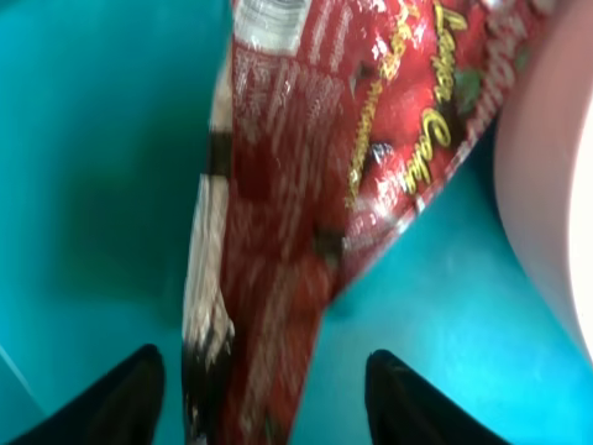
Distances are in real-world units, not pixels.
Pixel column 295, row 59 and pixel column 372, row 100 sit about 19 mm from each other.
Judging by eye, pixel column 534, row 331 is 114 mm from the camera.
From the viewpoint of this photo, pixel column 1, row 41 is 91 mm away.
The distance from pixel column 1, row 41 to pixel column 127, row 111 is 33 mm.
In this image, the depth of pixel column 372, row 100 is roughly 90 mm.
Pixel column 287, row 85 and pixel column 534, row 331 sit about 94 mm from each other.
